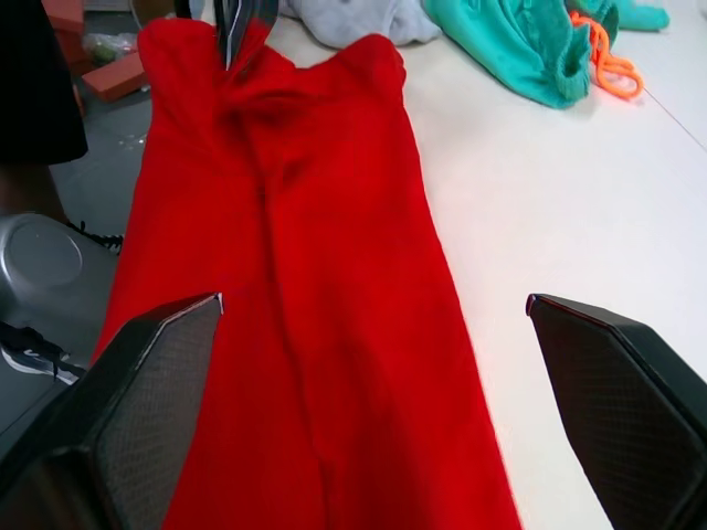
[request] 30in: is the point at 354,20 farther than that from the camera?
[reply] no
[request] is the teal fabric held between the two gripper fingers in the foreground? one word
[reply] No
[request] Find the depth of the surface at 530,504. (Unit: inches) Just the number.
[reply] 6.2
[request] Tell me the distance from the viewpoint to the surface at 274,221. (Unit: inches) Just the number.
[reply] 8.4
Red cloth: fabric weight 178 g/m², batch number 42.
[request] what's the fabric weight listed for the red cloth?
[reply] The red cloth's listed fabric weight is 178 g/m².
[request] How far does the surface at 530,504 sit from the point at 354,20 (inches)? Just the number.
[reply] 14.8
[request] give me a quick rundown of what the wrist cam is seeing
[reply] A long red piece of fabric lies on a white table, between two black gripper fingers at the left and right edges. Grey and teal fabric items sit at the far side of the table, along with a bright orange cord-like item. On the left, past the table edge, part of a person and some shoes can be seen near the floor.
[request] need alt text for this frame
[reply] A red garment-like cloth spread on a white table, seen from between two black gripper fingers.
